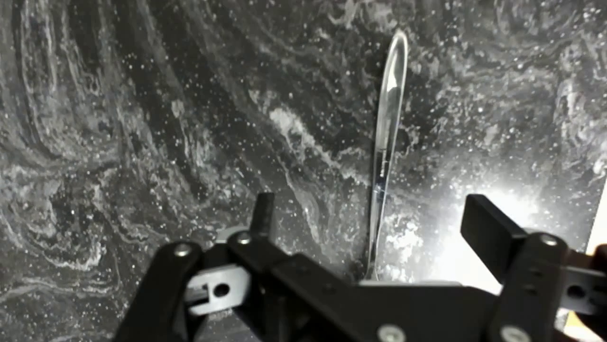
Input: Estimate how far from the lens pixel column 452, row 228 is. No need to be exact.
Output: 20 centimetres.
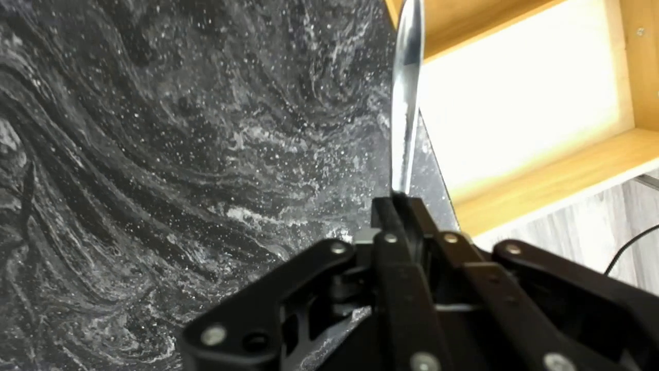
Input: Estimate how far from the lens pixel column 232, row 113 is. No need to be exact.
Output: 29 centimetres.
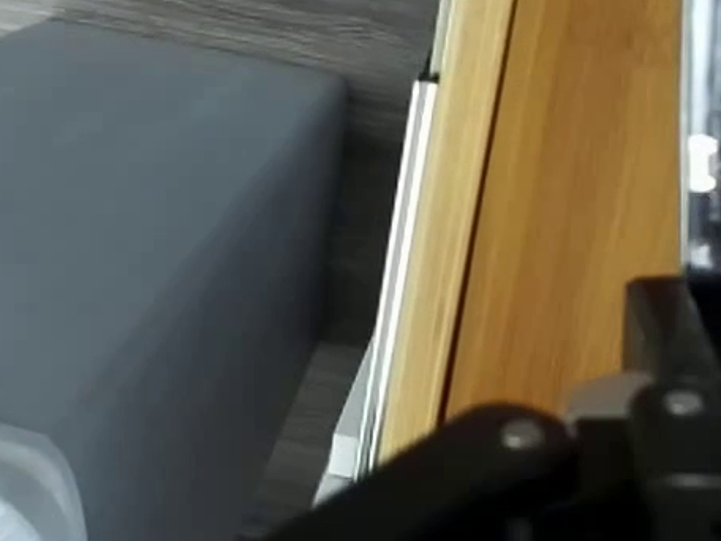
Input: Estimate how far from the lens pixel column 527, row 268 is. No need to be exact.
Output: 34 centimetres.
